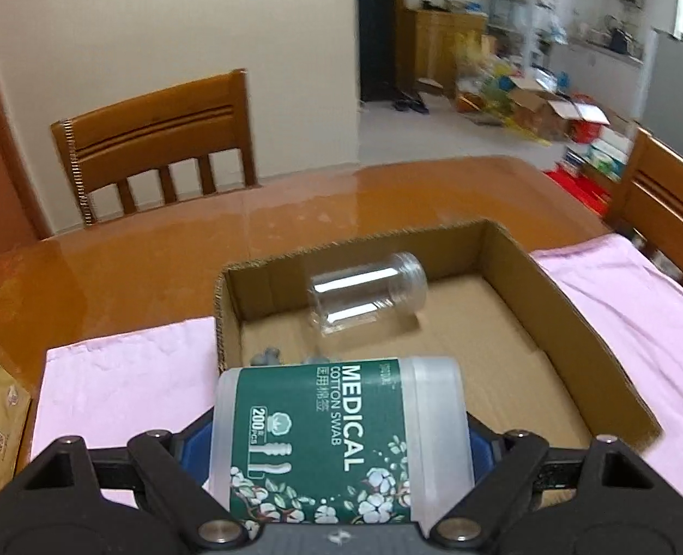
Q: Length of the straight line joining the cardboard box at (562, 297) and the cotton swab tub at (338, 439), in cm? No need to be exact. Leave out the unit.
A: 24
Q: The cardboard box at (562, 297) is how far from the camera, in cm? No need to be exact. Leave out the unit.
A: 28
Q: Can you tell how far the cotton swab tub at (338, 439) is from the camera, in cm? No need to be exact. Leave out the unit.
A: 11
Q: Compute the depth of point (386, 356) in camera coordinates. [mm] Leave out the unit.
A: 318
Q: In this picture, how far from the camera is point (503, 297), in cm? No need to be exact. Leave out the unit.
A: 36
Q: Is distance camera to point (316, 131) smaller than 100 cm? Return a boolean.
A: false
